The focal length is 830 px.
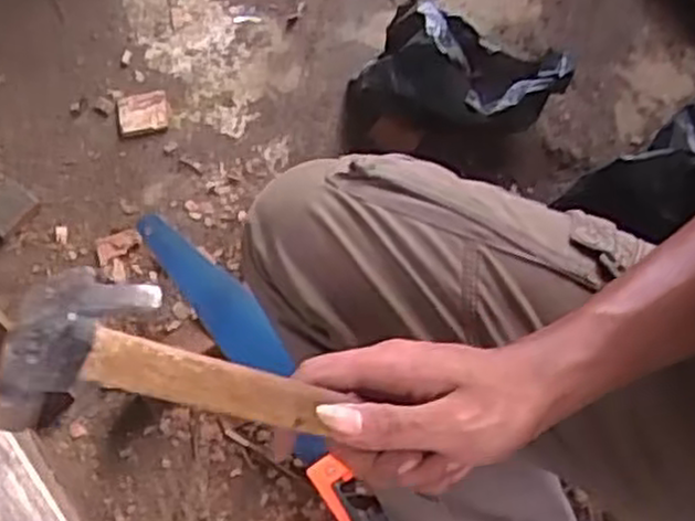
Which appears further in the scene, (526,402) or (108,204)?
(108,204)

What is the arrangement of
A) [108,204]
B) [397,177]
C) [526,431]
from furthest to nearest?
1. [108,204]
2. [397,177]
3. [526,431]

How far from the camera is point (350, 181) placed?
0.537 metres

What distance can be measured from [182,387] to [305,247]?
0.601ft

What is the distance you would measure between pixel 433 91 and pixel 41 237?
18.82 inches

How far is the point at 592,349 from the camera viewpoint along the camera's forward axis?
1.382 ft

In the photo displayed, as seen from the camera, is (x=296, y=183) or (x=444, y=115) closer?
(x=296, y=183)

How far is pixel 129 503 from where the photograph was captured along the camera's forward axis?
810 millimetres

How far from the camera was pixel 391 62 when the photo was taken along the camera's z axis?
3.078 ft

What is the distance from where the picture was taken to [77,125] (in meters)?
1.015

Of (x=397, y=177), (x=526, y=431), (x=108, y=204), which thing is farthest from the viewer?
(x=108, y=204)

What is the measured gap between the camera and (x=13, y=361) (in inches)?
12.30

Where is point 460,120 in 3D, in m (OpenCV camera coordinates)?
(0.132, -0.163, 0.968)

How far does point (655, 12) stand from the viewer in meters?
1.059

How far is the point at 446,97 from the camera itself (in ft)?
3.126

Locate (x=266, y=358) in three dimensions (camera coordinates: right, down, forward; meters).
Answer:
(-0.082, 0.099, 0.840)

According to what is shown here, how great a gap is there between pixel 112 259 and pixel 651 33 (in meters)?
0.718

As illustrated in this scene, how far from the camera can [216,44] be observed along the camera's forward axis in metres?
1.068

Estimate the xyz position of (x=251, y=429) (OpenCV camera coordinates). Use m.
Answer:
(-0.098, 0.173, 0.839)

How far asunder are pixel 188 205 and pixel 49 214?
15.8 cm

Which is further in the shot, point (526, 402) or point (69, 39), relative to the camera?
point (69, 39)

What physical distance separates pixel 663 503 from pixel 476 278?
17.8 cm

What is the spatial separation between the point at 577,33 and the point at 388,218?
0.673m
